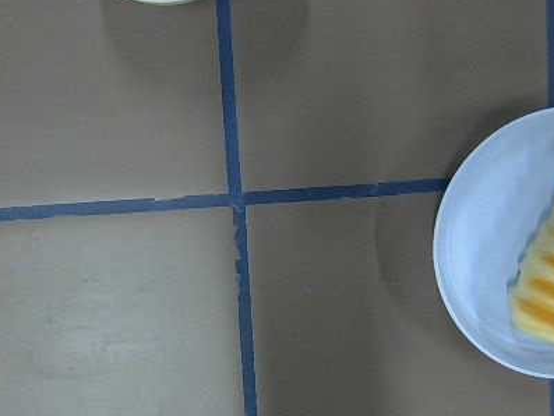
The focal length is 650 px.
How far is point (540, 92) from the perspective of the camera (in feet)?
1.66

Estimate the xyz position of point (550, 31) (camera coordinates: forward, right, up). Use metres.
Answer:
(0.501, 0.199, 0.129)

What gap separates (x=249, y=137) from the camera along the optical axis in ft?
1.61

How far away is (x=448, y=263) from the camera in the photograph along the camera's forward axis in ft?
1.65

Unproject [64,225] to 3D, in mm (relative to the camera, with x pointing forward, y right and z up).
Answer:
(485, -161, -13)

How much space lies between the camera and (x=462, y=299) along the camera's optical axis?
507 mm

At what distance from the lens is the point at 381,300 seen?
0.51 meters

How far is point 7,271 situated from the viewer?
48.5 centimetres

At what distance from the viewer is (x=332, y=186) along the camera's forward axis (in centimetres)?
50.0

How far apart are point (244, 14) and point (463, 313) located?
0.28m

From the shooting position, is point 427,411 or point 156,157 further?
point 427,411

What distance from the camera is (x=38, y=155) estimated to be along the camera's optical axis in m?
0.48

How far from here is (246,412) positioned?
51.1cm

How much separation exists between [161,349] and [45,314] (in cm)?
9.4

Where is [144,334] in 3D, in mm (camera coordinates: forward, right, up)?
(498, -103, -98)

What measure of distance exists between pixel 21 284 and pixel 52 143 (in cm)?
11.1

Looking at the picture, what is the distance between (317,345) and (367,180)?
5.25 inches

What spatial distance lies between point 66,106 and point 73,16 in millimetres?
65

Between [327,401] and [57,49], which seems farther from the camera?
[327,401]

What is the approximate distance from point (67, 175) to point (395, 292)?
267 millimetres
